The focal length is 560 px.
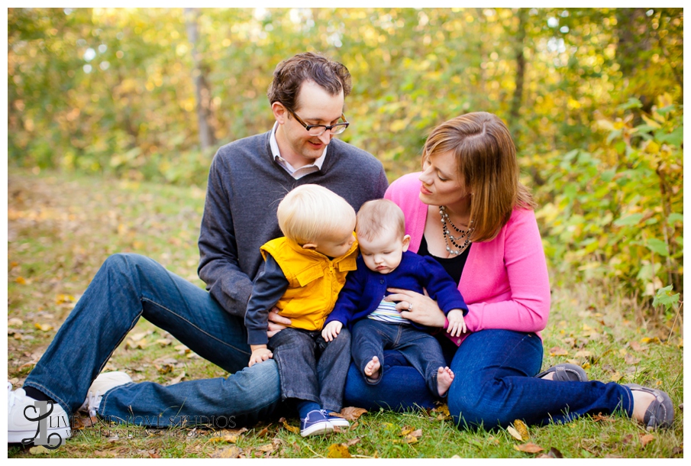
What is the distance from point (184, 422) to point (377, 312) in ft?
3.28

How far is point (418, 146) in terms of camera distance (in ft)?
22.5

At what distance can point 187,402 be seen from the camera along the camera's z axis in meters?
2.46

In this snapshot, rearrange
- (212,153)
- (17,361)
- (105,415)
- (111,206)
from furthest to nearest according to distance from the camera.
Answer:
(212,153) > (111,206) > (17,361) > (105,415)

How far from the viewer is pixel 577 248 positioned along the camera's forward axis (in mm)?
5363

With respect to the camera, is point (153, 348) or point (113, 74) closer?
point (153, 348)

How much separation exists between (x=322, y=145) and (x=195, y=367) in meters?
1.65

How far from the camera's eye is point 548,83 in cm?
643

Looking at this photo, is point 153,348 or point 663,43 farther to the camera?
point 663,43

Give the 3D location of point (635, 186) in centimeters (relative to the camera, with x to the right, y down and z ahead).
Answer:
(208, -33, 398)

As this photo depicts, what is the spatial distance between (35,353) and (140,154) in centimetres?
1147

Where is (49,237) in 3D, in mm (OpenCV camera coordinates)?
(-3531, 50, 6625)

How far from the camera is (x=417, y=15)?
23.5 ft

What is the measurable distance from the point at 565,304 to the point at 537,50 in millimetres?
3465

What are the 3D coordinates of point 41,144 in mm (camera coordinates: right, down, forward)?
(-7309, -2121, 13367)

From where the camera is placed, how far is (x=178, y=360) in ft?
11.9

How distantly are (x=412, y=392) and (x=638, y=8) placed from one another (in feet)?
14.0

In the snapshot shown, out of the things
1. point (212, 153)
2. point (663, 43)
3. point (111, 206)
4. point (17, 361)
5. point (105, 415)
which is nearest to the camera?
point (105, 415)

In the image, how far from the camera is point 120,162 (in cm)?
1375

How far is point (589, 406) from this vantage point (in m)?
2.34

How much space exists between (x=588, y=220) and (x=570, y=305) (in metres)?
0.93

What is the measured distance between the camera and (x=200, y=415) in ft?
8.08
